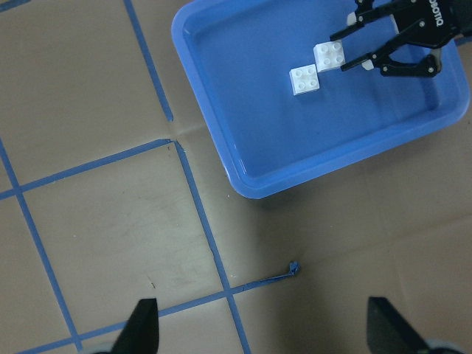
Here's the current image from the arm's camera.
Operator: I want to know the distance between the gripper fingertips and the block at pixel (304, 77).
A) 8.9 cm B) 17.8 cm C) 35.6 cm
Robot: C)
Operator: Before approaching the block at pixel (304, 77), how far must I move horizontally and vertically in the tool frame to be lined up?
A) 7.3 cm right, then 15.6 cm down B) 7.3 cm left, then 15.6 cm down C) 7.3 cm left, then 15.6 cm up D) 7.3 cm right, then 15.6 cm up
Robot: D)
